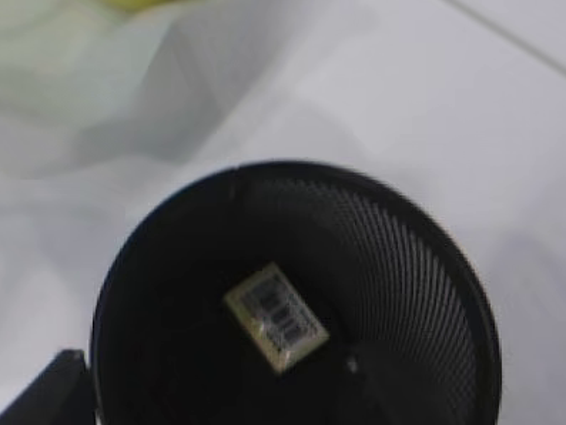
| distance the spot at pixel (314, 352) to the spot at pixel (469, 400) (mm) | 88 |
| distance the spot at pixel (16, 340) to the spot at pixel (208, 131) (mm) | 102 |
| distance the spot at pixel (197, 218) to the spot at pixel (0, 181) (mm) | 117 |
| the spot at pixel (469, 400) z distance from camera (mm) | 154 |
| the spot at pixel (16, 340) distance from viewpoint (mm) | 231 |
